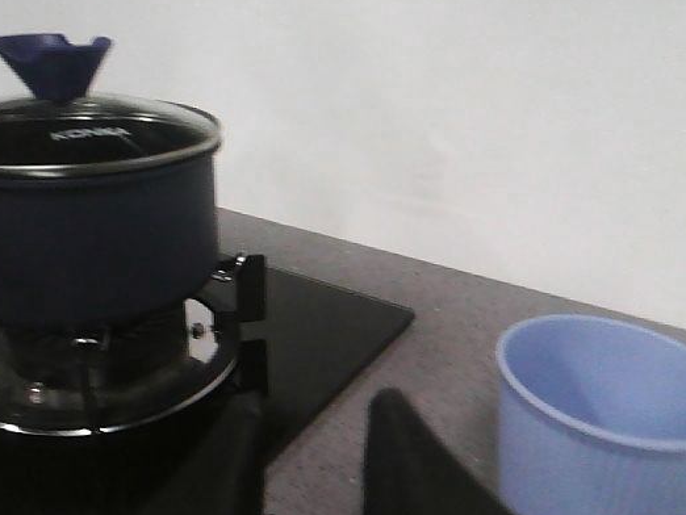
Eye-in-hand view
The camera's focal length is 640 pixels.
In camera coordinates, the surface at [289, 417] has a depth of 37 cm.
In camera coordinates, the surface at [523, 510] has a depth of 25 cm.
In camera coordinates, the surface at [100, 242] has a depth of 31 cm.
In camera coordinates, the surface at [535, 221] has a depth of 53 cm.
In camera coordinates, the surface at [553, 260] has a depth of 54 cm.
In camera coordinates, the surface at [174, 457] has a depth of 33 cm.
